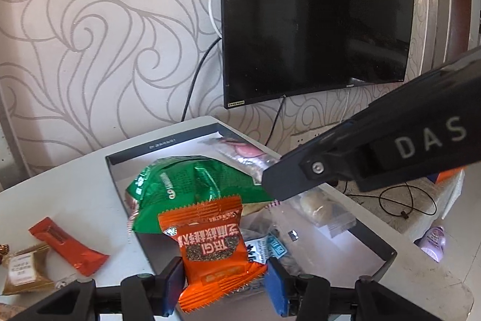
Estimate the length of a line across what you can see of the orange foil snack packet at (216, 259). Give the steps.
True size ≈ 5.3 cm
Edge pixels: (202, 202), (225, 294)
Size in pixels = sqrt((225 - 202)^2 + (294 - 202)^2) = 95 px
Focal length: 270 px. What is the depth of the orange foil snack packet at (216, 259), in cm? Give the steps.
Depth = focal length * true size / size in pixels = 270 * 5.3 / 95 = 15.1 cm
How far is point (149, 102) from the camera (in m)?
0.550
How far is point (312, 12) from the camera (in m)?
0.530
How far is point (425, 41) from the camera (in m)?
1.037
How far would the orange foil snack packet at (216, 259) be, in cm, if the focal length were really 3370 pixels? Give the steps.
Depth = focal length * true size / size in pixels = 3370 * 5.3 / 95 = 188.0 cm
